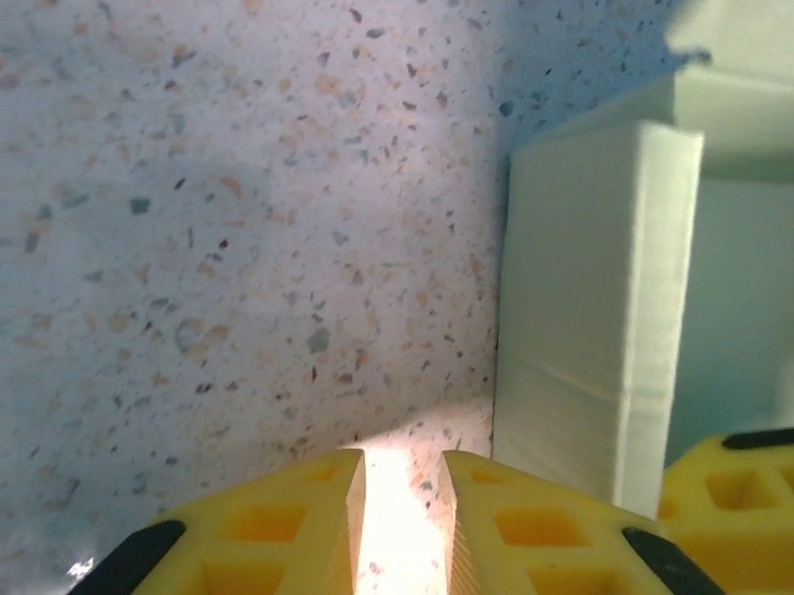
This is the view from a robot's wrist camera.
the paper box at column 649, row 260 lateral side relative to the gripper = Right
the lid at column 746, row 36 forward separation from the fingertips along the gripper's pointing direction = 8.0 cm
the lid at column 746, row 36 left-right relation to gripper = Right
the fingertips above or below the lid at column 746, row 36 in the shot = Below
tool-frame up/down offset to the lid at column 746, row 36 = Up 7.7 cm
